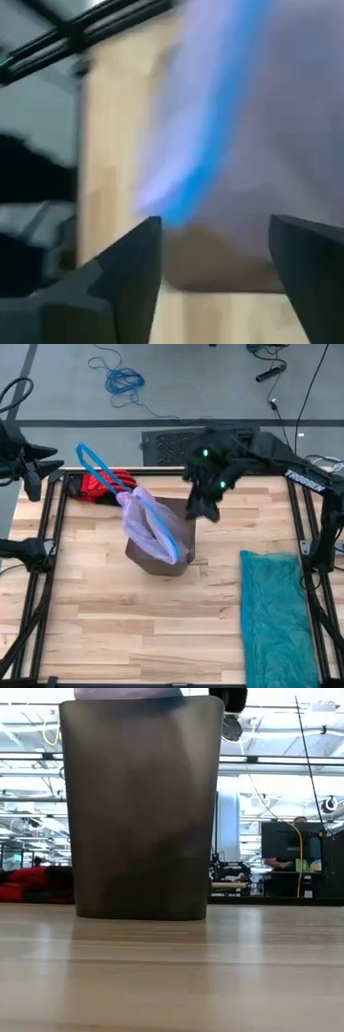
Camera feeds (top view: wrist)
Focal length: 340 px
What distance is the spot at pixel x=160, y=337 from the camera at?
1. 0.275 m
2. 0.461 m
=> 2. 0.461 m
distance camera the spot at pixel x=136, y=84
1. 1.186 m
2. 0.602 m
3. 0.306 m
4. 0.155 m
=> 2. 0.602 m
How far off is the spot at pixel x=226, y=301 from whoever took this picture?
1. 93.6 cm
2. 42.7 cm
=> 2. 42.7 cm
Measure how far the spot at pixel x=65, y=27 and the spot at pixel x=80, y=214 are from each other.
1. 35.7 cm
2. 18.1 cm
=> 1. 35.7 cm
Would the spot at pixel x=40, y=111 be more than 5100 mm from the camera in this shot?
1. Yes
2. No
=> 2. No
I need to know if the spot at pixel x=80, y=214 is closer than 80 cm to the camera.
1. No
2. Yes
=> 2. Yes
